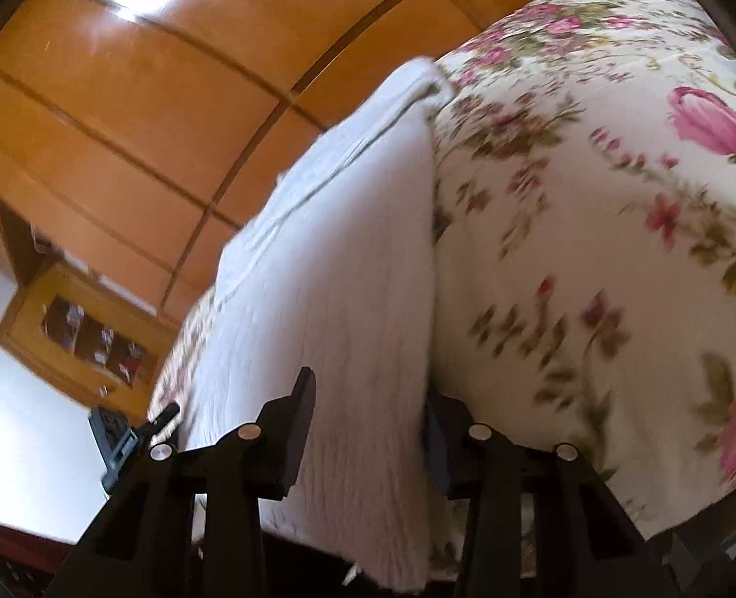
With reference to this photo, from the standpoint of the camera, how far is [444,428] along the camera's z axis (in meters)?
0.082

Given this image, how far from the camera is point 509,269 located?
0.116m

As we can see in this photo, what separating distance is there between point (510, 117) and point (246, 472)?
9.30 inches

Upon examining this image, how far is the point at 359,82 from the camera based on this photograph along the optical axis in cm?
45.4

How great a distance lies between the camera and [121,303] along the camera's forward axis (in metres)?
1.993

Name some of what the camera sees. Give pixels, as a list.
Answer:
- small framed cabinet (86, 337)

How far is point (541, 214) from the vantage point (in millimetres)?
114

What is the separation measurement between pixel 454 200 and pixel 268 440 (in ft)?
0.505

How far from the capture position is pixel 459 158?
182 millimetres

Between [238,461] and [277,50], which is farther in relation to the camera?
[277,50]

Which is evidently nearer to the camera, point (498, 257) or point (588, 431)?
point (588, 431)

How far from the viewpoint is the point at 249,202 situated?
697mm

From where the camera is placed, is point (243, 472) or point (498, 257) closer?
point (243, 472)

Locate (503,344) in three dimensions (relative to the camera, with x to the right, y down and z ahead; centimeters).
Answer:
(5.1, 1.7, 10.4)

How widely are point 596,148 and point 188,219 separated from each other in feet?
2.981

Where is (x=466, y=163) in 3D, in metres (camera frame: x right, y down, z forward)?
(0.064, -0.088, 0.174)

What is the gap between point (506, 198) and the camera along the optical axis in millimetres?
135
